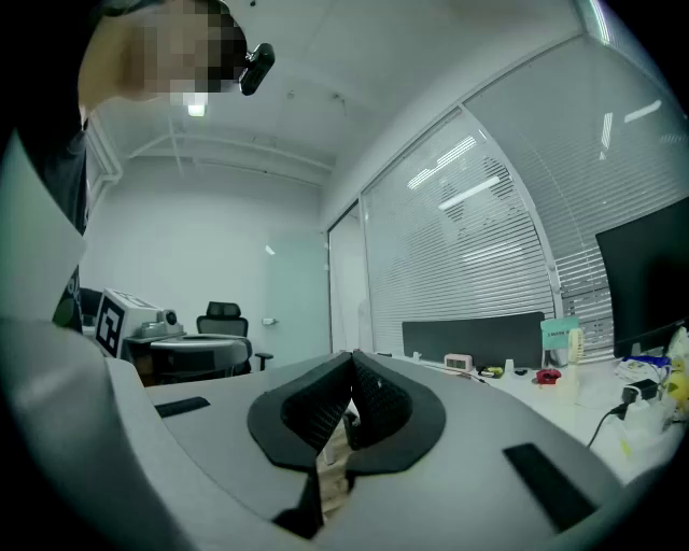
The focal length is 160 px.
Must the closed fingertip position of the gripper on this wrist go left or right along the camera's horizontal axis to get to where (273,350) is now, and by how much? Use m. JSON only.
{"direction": "left", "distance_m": 0.988}

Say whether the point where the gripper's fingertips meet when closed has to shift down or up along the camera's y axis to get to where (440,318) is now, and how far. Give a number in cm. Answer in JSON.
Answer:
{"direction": "down", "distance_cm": 20.7}

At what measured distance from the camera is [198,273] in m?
1.64

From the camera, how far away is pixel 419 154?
1.07 meters

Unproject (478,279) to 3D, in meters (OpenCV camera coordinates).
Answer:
(0.669, 0.025, 0.722)

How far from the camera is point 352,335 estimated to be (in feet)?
6.27

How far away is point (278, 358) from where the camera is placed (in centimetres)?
189.6

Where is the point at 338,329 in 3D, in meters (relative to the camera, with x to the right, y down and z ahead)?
(-0.159, 0.756, 2.149)

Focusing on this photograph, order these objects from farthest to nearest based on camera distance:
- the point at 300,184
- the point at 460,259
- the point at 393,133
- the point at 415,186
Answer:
the point at 300,184
the point at 393,133
the point at 415,186
the point at 460,259

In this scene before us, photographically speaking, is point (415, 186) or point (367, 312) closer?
point (415, 186)

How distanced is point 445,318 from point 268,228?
240.0 centimetres

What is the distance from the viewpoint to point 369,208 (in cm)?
160.1

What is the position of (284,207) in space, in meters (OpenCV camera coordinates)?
(-1.049, -1.080, 2.397)

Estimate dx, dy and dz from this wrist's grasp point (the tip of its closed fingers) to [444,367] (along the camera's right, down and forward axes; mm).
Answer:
(504, 441, 619)

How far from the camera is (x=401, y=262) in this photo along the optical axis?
1.20 meters

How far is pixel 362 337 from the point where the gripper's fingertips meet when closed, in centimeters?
168.8

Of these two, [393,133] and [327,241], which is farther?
[327,241]

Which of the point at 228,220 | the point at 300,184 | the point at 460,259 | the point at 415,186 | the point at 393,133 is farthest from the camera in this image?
the point at 300,184

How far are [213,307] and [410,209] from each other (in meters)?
1.99

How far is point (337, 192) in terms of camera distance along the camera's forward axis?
7.289ft

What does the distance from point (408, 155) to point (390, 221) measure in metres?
0.60

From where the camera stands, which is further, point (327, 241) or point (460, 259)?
point (327, 241)

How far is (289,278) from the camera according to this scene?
2188 mm

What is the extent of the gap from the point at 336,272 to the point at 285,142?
7.288 ft

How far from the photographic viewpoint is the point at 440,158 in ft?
3.00

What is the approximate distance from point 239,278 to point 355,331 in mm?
1642

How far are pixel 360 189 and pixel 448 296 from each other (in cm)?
143.0
